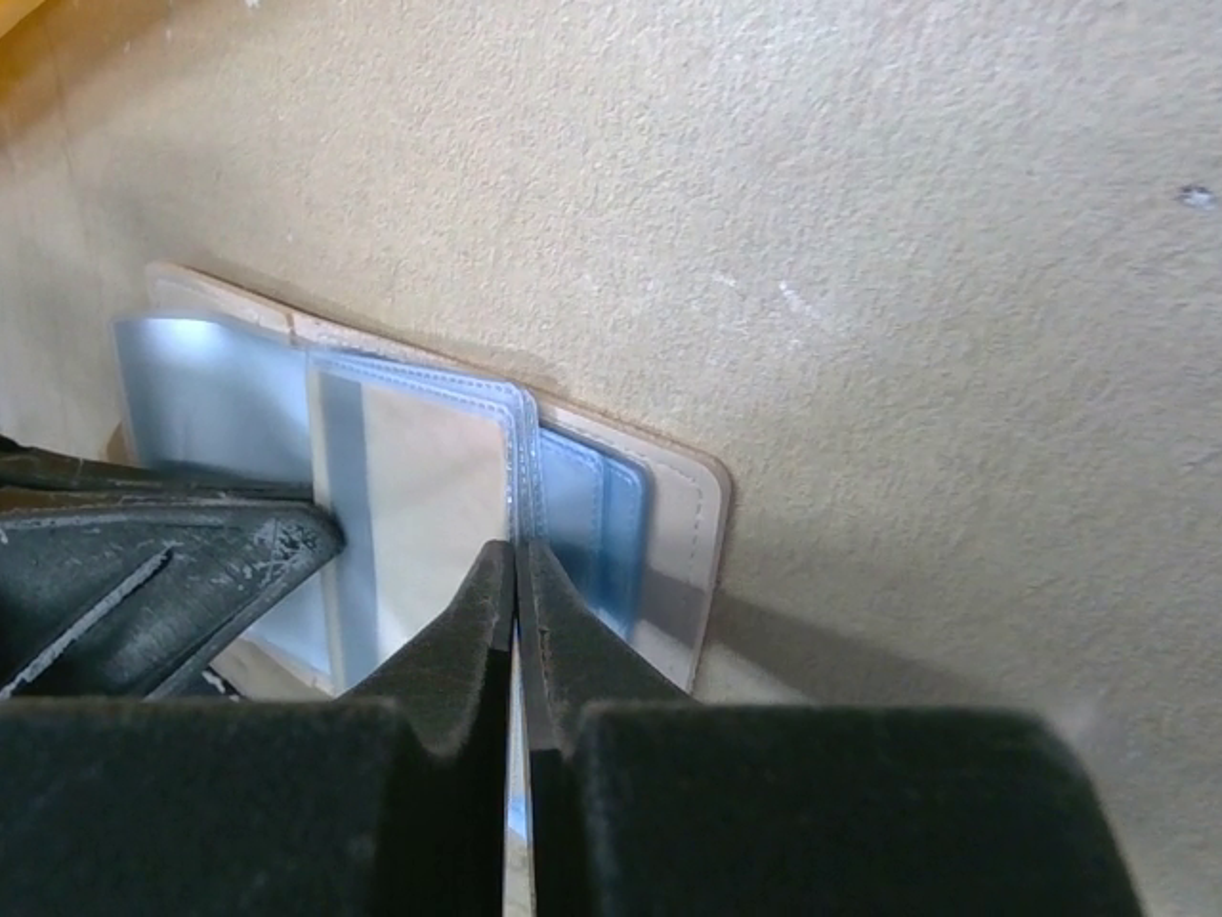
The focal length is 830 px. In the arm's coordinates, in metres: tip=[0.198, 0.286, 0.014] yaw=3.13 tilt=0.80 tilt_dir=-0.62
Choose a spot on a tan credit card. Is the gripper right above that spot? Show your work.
Tan credit card: at (424, 501)
Going straight down, the gripper lands at: (556, 532)
Gap right in the picture ≈ -0.028 m
Gap up in the picture ≈ 0.000 m
Picture right, in the arm's axes = (cos(yaw), sin(yaw)) = (cos(3.13), sin(3.13)) = (-1.000, 0.012)
Picture up, in the arm's axes = (-sin(yaw), cos(yaw)) = (-0.012, -1.000)
Move = gap right · picture right + gap up · picture up = -0.028 · (-1.000, 0.012) + 0.000 · (-0.012, -1.000) = (0.028, 0.000) m
Target = tip + move = (0.198, 0.286) + (0.028, 0.000) = (0.226, 0.286) m
Length of the move = √(0.028² + 0.000²) = 0.028 m
Lined up (within 0.02 m)? 0.028 ≥ 0.02, so no
